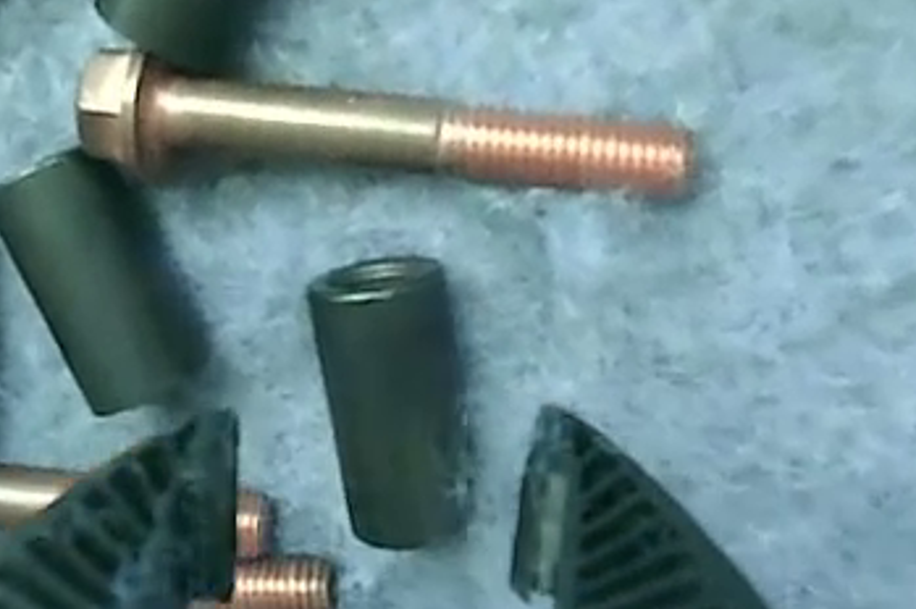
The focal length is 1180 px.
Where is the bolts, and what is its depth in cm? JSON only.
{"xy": [379, 129], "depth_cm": 14.4}
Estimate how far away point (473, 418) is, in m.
0.16
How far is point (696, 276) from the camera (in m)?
0.14
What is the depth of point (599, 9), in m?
0.14
